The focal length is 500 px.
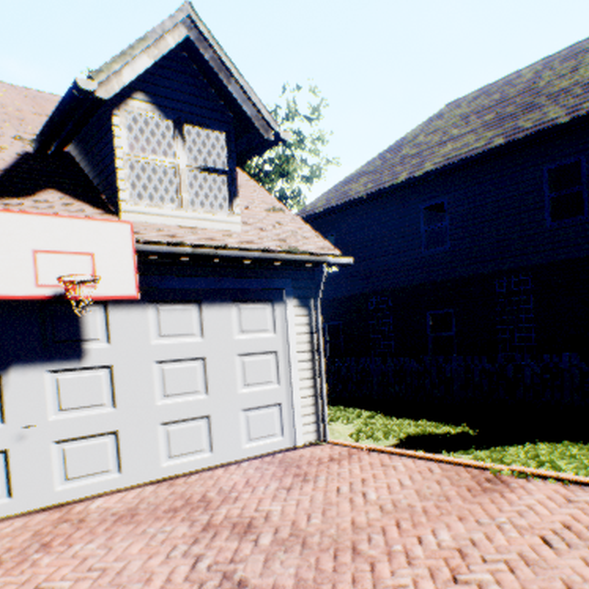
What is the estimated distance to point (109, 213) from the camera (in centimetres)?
761

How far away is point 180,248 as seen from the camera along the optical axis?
738cm

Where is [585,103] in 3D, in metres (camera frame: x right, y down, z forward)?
(7.47, -4.82, 13.94)

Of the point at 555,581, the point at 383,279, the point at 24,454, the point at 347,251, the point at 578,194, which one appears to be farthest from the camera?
the point at 347,251

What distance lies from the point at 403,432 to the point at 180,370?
4407mm

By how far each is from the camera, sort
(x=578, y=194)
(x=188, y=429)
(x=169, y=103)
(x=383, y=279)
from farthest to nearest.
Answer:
(x=383, y=279) > (x=578, y=194) > (x=169, y=103) > (x=188, y=429)

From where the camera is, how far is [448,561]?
168 inches

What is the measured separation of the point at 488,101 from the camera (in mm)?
19261

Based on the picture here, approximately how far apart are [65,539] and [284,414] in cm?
433

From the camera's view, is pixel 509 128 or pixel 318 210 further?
pixel 318 210

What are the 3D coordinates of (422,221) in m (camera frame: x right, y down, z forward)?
(4.21, -2.31, 17.20)

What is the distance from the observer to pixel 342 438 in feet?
31.2

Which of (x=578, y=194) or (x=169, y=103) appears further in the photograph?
(x=578, y=194)

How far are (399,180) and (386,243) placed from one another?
2.12 meters

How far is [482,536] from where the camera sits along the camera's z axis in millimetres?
4757

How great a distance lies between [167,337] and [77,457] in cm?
212

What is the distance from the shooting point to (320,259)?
9.17m

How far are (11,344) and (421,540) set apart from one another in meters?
5.34

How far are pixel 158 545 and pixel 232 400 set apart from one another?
3375 millimetres

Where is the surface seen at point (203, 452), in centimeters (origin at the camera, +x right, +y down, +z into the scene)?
(-145, 253, 770)

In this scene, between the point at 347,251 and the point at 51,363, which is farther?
the point at 347,251

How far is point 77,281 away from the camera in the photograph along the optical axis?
20.3 feet

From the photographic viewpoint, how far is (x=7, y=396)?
240 inches
